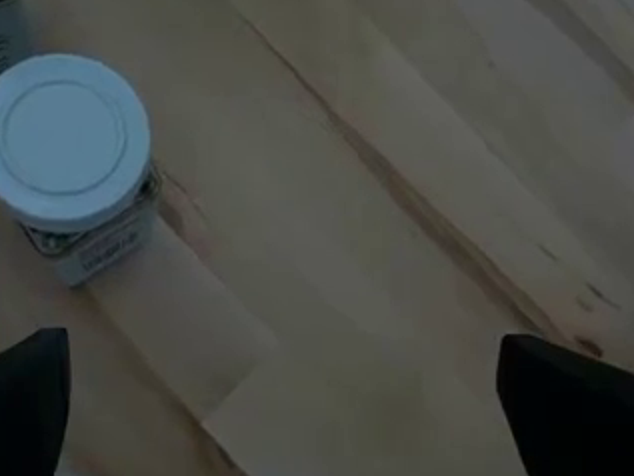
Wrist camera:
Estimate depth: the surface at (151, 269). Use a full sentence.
From where the picture was taken, the surface at (151, 269) is about 262 millimetres away.
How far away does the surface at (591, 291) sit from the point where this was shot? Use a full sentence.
The depth of the surface at (591, 291) is 321 millimetres.
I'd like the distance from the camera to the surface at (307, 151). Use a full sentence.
The surface at (307, 151) appears at a camera distance of 293 millimetres.
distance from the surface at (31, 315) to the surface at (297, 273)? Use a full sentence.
The distance of the surface at (31, 315) from the surface at (297, 273) is about 111 millimetres.
